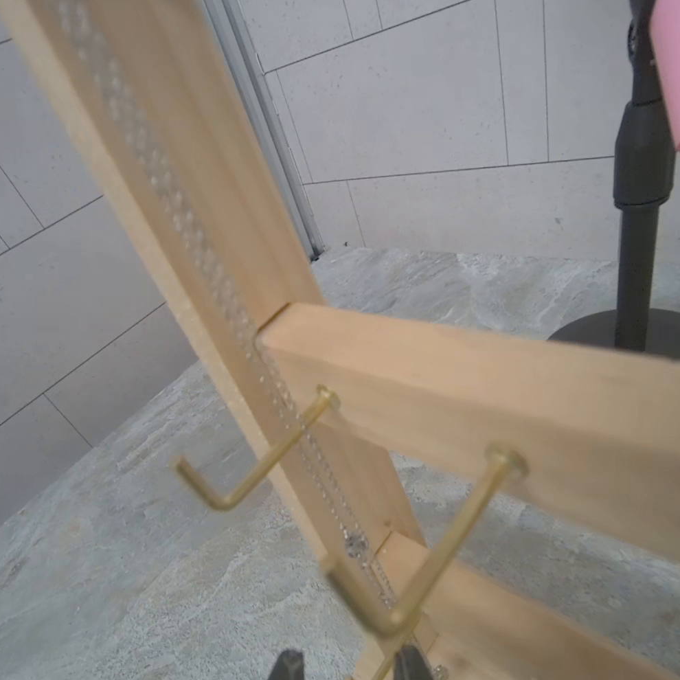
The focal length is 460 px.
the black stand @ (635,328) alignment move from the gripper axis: Right: 17.0 centimetres; up: 0.2 centimetres.
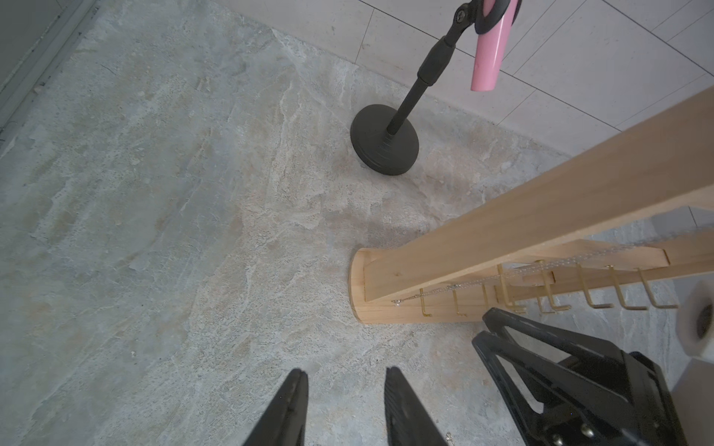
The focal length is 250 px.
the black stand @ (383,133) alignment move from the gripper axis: Right: 5.5 centimetres; up: 4.4 centimetres.
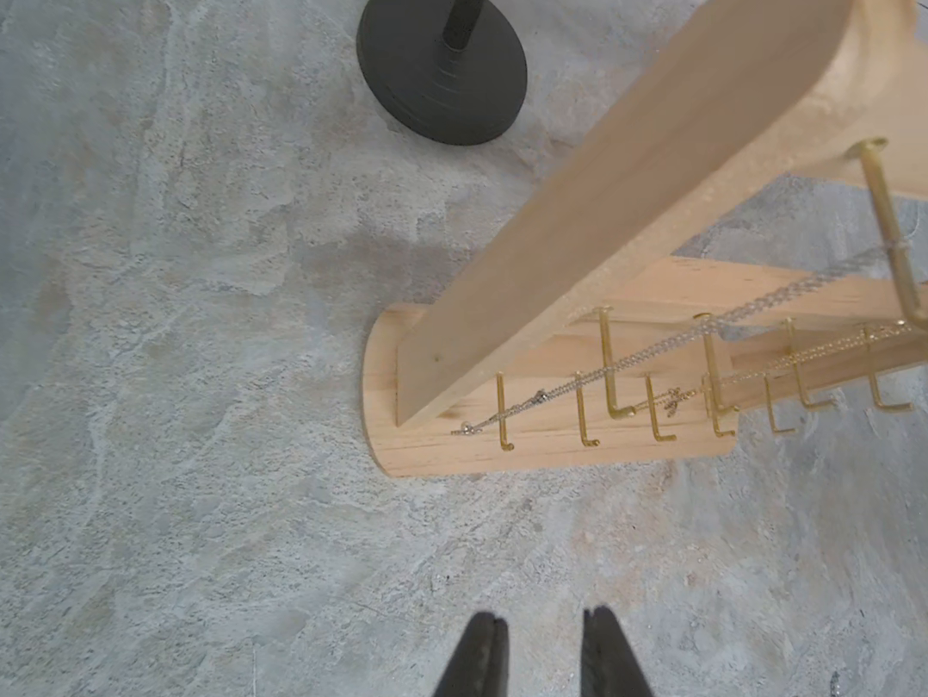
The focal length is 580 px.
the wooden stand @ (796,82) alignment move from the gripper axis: Right: 3.3 centimetres; up: 7.7 centimetres.
